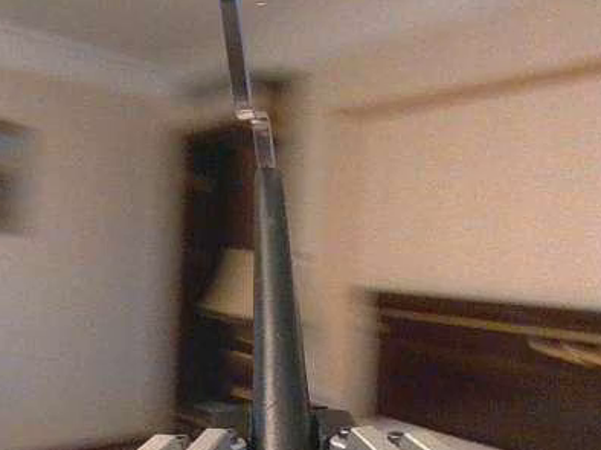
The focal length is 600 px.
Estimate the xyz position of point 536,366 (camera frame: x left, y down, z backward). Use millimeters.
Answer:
(-782, 476, -2041)

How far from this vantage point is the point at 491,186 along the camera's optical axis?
2338mm

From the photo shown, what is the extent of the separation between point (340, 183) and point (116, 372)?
76.08 inches

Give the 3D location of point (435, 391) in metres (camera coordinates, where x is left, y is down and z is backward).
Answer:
(-0.514, 0.638, -2.303)

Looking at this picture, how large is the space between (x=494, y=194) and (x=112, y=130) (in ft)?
7.722

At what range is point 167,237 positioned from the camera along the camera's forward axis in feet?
12.459

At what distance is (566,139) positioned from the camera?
7.117 feet

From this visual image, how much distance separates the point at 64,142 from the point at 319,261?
5.632ft

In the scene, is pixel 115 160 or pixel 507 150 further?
pixel 115 160

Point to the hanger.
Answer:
[267,307]

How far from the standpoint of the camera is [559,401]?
6.452 feet

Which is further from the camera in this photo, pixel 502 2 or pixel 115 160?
pixel 115 160

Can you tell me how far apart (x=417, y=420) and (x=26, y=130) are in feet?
8.372

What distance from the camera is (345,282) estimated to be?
273.7cm

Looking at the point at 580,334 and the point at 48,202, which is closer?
the point at 580,334

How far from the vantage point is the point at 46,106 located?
3384mm

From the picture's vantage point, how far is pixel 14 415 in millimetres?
3176

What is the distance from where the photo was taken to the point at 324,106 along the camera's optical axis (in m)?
2.907
